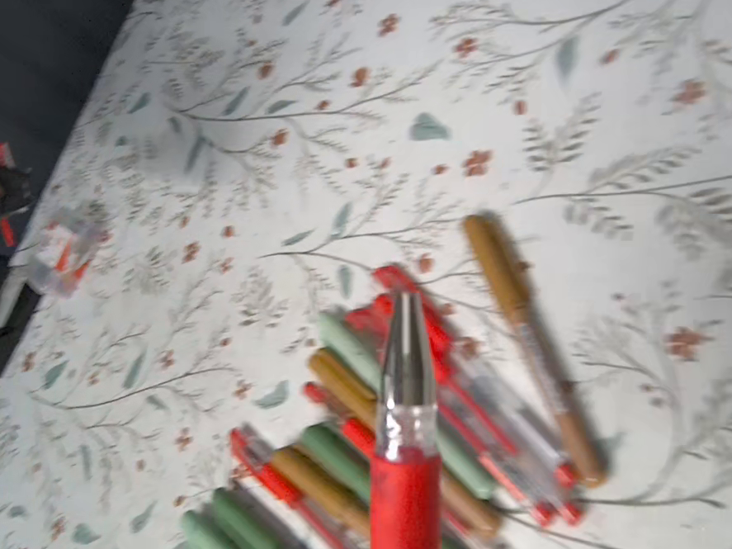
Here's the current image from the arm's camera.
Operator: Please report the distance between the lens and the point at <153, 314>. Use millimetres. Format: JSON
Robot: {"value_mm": 435}
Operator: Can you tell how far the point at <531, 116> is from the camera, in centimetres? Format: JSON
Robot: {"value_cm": 30}
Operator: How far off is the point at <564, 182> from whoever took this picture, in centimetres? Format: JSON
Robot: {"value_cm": 28}
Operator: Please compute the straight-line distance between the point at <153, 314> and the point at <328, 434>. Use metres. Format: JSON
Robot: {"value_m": 0.21}
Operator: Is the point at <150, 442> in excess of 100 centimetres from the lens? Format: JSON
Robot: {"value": false}
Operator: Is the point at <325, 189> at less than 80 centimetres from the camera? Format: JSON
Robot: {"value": true}
